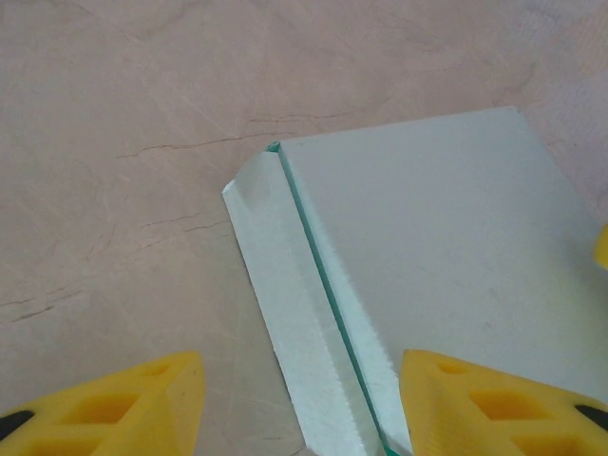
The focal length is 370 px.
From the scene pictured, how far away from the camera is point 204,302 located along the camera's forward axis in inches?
5.11

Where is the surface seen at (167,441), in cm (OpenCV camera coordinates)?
(-2.5, 4.0, 7.0)

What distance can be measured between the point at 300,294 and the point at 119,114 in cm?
8.9

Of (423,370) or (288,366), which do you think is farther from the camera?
(288,366)

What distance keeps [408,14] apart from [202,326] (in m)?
0.221

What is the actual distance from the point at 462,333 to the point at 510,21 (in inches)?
11.94

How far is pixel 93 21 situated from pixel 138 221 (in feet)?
0.246

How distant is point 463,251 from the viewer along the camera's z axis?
12.7 cm

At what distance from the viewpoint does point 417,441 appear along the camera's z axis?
8.3 cm

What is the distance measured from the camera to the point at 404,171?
130mm

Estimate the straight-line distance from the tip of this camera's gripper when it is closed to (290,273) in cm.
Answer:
3.0

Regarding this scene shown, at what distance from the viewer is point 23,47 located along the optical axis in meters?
0.119

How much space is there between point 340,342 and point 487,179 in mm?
93

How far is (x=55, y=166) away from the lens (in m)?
0.116

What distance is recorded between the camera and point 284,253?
11.2 centimetres

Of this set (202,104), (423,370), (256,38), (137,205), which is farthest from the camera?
(256,38)

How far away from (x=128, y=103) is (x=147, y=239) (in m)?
0.050

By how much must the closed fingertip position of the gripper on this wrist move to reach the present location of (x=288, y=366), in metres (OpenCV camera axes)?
(-0.004, 0.013, 0.038)

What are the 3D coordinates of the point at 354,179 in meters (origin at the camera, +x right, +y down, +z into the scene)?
(0.018, -0.016, 0.118)

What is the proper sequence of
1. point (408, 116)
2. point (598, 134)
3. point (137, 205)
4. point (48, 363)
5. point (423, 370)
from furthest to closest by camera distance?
1. point (598, 134)
2. point (408, 116)
3. point (137, 205)
4. point (48, 363)
5. point (423, 370)

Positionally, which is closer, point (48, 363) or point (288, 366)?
point (48, 363)

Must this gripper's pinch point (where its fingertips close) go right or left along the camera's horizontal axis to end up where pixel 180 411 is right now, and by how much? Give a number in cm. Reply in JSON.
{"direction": "left", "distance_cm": 2.5}

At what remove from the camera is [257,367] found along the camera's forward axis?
13.4cm

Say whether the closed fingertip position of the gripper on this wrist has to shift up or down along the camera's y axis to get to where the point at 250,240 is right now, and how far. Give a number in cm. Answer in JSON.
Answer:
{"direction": "up", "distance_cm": 3.1}

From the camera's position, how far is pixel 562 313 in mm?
136

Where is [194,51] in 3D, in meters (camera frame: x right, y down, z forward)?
(-0.042, -0.072, 0.149)

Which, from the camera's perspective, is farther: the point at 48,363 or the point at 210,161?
the point at 210,161
